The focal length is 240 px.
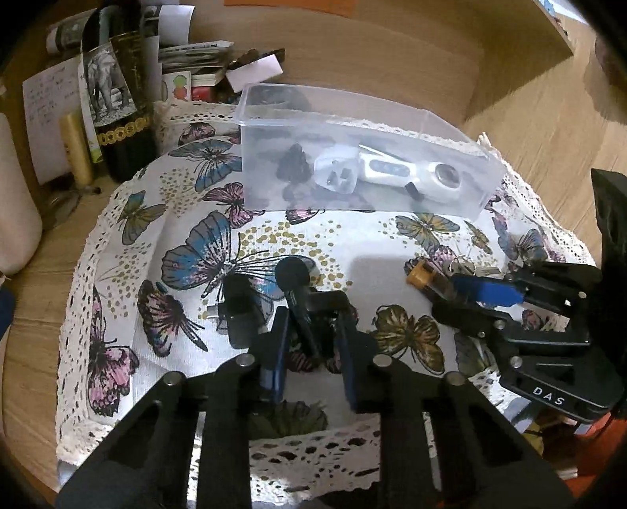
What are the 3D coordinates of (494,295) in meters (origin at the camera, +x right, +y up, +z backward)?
(0.124, -0.028, -0.132)

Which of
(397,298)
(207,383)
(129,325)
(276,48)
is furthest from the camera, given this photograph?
(276,48)

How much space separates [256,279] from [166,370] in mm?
75

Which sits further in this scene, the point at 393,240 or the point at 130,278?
the point at 393,240

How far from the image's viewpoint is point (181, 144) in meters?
0.239

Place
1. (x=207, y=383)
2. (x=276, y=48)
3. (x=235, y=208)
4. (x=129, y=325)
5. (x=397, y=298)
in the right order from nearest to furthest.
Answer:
(x=207, y=383) → (x=129, y=325) → (x=397, y=298) → (x=235, y=208) → (x=276, y=48)

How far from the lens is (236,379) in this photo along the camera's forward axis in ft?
0.222

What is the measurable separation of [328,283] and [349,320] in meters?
0.044

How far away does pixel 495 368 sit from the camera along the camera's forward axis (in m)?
0.115

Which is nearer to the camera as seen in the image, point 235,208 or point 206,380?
point 206,380

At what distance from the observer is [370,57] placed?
30.9 centimetres

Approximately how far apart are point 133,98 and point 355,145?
0.709 feet

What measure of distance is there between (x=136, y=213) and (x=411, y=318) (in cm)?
22.1

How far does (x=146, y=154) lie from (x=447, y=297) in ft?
1.015

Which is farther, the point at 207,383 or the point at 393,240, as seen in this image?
the point at 393,240

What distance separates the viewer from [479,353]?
12.5 cm

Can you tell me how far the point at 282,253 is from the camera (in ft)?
0.519

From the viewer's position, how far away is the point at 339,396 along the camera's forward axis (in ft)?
0.336

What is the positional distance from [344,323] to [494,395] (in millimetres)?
119

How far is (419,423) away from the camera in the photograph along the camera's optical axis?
48mm

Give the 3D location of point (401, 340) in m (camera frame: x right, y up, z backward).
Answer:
(0.051, -0.050, -0.128)

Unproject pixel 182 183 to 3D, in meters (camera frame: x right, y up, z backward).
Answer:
(-0.118, 0.063, -0.190)

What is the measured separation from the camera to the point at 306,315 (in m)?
0.111
